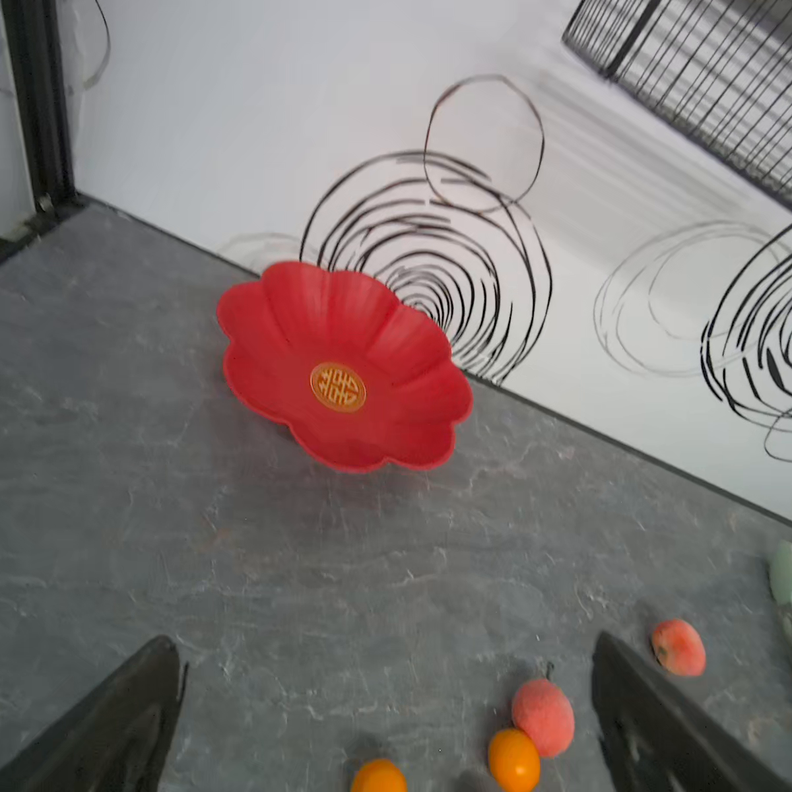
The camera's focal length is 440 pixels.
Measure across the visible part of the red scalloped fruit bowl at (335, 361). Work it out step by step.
Actual size ≈ 24.6 cm
Opposite edges: (233, 287), (453, 447)
Apparent size = sqrt((453 - 233)^2 + (447 - 287)^2) = 272 px
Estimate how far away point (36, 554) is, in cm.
27.1
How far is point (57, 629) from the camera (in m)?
0.25
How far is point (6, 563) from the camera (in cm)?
26.3
